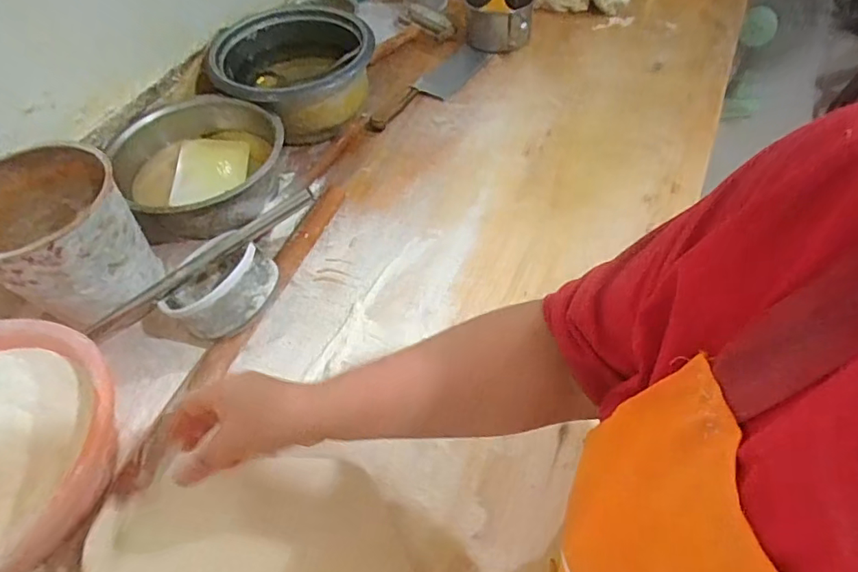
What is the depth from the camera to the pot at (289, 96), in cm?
76.2
